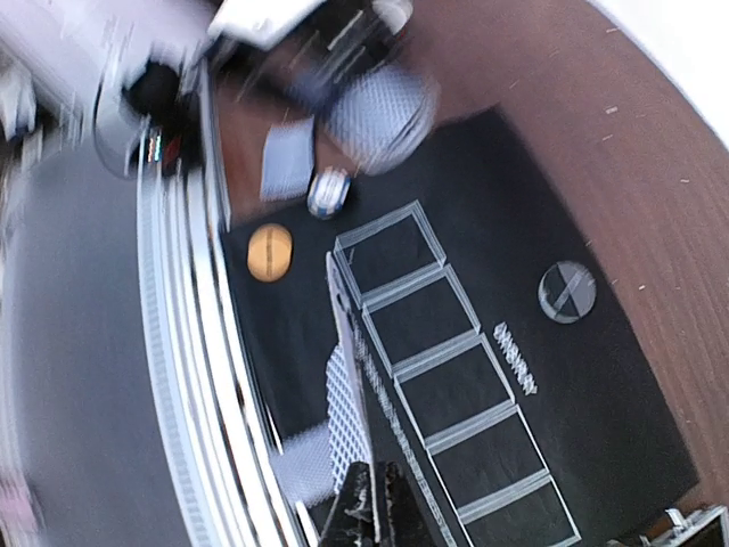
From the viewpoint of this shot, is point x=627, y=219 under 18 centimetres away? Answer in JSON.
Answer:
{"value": false}
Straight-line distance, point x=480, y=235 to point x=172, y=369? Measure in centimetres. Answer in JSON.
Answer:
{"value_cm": 37.2}
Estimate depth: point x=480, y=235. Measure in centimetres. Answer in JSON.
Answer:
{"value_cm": 39.3}
